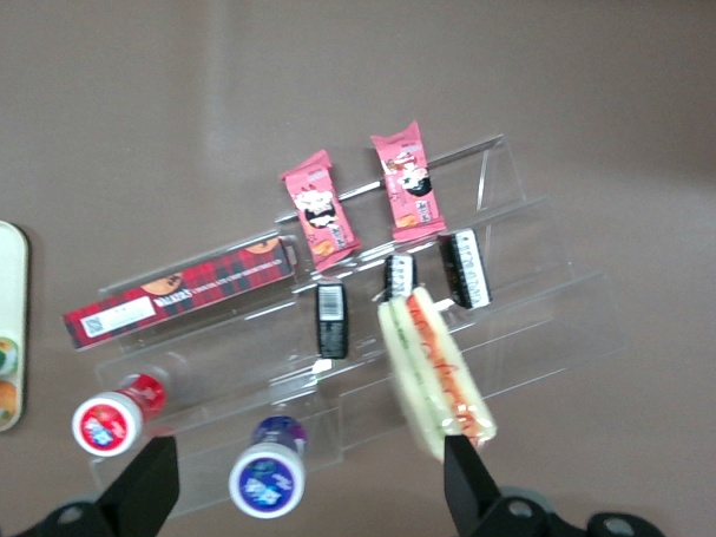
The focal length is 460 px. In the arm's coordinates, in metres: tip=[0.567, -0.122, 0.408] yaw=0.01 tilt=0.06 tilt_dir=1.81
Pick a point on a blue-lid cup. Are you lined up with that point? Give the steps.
Blue-lid cup: pixel (268, 478)
Spot straight below the gripper: (339, 321)
Error right in the image ≈ -0.054 m
Error up in the image ≈ -0.106 m
Image right, in the arm's axes = (cos(yaw), sin(yaw)) = (cos(0.01), sin(0.01)) = (1.000, 0.010)
Image up, in the arm's axes = (-sin(yaw), cos(yaw)) = (-0.010, 1.000)
Move = error right × image right + error up × image up = -0.054 × (1.000, 0.010) + (-0.106) × (-0.010, 1.000) = (-0.053, -0.107) m
New position = tip + move = (0.567, -0.122) + (-0.053, -0.107) = (0.514, -0.229) m
Length of the move = √((-0.053)² + (-0.107)²) = 0.119 m
Lined up (within 0.02 m)? 0.119 ≥ 0.02, so no
